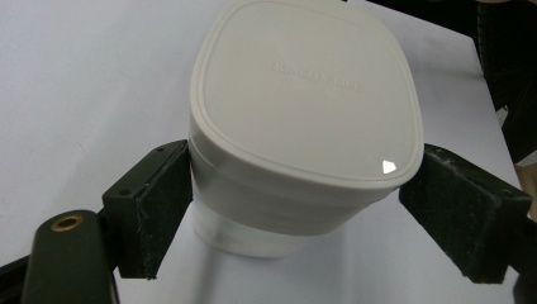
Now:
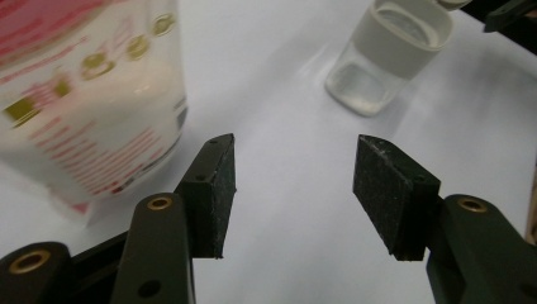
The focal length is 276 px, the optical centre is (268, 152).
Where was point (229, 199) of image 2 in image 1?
on the gripper
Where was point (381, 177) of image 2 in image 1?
on the gripper
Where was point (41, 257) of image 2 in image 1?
on the gripper
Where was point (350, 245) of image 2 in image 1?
out of view
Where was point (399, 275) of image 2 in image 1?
out of view
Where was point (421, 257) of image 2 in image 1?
on the gripper
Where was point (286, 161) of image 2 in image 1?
out of view
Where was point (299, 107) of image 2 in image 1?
out of view
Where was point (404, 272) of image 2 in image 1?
out of view
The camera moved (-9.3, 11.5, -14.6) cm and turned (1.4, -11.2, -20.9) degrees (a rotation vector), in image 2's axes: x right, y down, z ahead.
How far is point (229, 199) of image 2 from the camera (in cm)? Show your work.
In image 1: it moves with the camera, so can't triangulate
Estimated depth: about 9.6 cm
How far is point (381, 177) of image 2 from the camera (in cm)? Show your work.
In image 1: it moves with the camera, so can't triangulate
Estimated depth: about 8.8 cm
